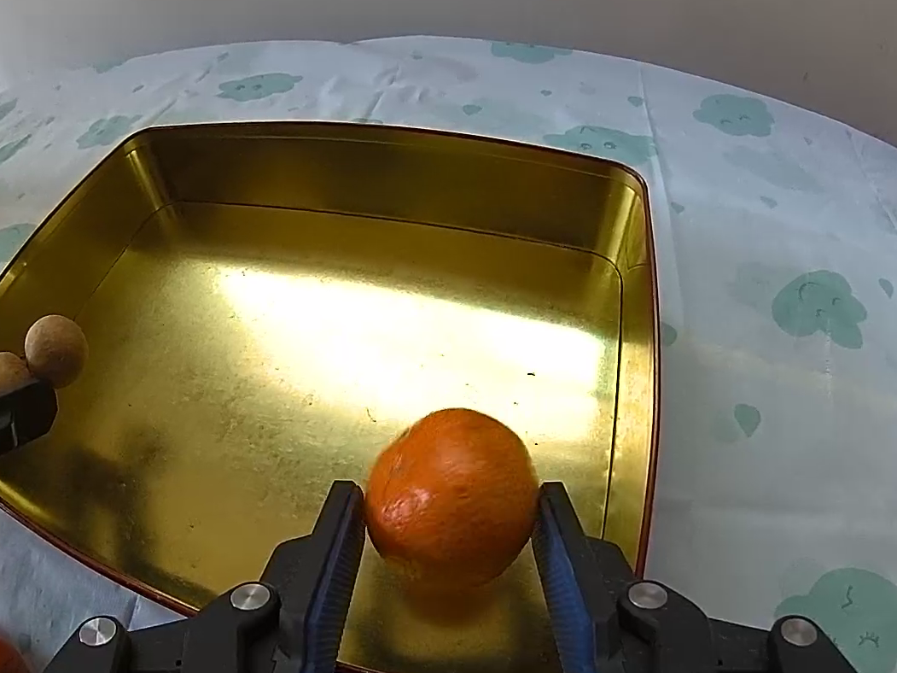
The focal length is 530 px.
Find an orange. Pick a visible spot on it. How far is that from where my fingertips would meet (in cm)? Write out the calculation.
Where the fingertips would meet: pixel (452, 508), depth: about 12.9 cm
Orange: pixel (451, 493), depth: about 9.6 cm
Ahead = object depth - fingertip depth = 9.6 - 12.9 = -3.3 cm
Right of the fingertips: about 0.0 cm
Down from the fingertips: about -1.2 cm
Total distance = sqrt(ahead^2 + right^2 + down^2) = sqrt((-3.3)^2 + 0.0^2 + (-1.2)^2) = 3.5 cm
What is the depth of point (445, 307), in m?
0.201
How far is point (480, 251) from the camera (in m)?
0.218
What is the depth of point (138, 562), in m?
0.143
